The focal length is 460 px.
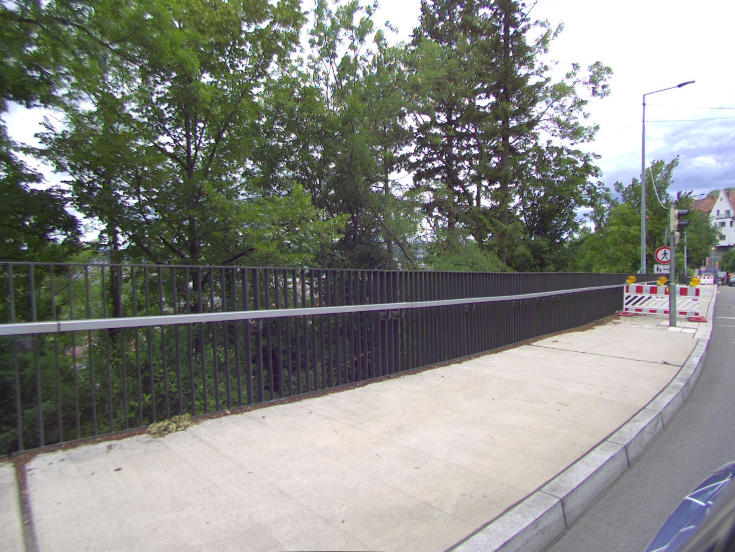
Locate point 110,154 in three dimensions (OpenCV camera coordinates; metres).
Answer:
(-3.86, -1.76, 6.57)

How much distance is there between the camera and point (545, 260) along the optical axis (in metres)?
19.3

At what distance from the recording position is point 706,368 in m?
7.63

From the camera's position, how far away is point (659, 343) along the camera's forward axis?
365 inches

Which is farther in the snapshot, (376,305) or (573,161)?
(573,161)

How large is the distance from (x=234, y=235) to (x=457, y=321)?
4741mm

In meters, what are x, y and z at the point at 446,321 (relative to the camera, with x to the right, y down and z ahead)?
(1.15, 0.64, 6.78)

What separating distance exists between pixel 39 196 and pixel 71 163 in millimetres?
923

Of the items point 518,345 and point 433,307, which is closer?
point 433,307

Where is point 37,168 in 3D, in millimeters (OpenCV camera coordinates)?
(-9177, -2874, 12004)

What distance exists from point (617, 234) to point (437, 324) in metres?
31.2

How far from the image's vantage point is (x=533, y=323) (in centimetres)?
938

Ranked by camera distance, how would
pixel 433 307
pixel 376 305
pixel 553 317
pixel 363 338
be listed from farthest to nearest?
pixel 363 338, pixel 553 317, pixel 433 307, pixel 376 305

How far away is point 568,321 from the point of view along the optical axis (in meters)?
11.4

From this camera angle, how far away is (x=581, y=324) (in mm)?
12227

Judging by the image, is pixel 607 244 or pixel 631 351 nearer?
pixel 631 351

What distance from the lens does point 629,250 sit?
31.5m

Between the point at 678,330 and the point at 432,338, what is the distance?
8.83 m

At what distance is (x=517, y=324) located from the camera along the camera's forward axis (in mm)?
8757

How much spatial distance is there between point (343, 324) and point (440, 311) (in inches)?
74.4

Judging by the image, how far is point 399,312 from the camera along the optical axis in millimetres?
5839

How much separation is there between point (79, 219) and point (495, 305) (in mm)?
9658

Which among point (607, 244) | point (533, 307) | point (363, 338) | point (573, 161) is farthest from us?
point (607, 244)
